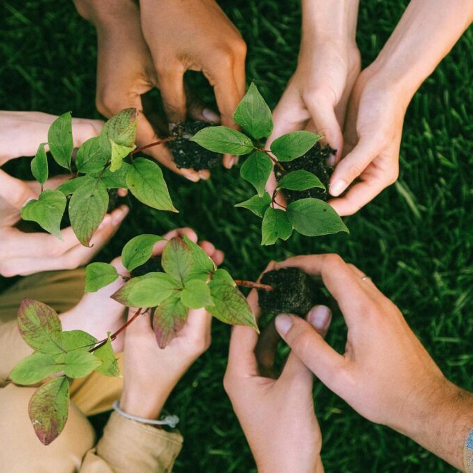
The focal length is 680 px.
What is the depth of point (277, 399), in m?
0.542
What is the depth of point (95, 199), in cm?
40.7
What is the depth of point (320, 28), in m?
0.575
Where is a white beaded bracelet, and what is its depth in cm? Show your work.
Position in the image: (152, 422)
Opposite edges: (113, 409), (177, 424)
Apparent span = sqrt((177 - 113)^2 + (424 - 409)^2) = 66 px
Physical span: about 5.8 cm
Depth = focal length * physical span / apparent span = 680 * 5.8 / 66 = 59.8 cm
